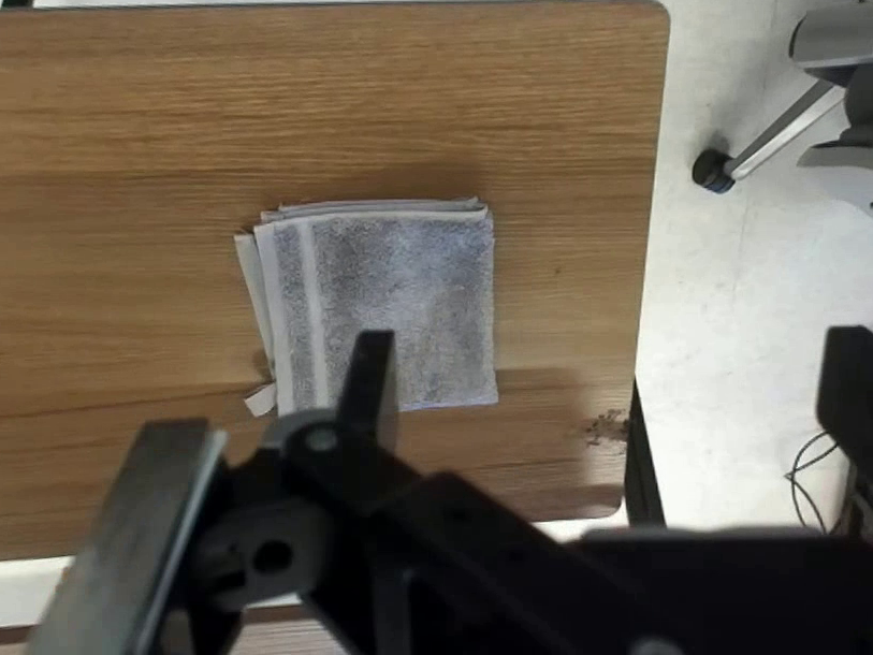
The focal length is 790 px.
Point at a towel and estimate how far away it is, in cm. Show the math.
Position in the image: (426, 290)
Endpoints: (255, 308), (493, 303)
Size in pixels = sqrt((493 - 255)^2 + (308 - 303)^2) = 238 px
Actual size: about 17.7 cm
Distance from the camera = focal length * actual size / size in pixels = 790 * 17.7 / 238 = 58.8 cm
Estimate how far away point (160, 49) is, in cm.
50.5
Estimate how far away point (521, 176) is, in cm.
55.6
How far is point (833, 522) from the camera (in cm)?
163.8
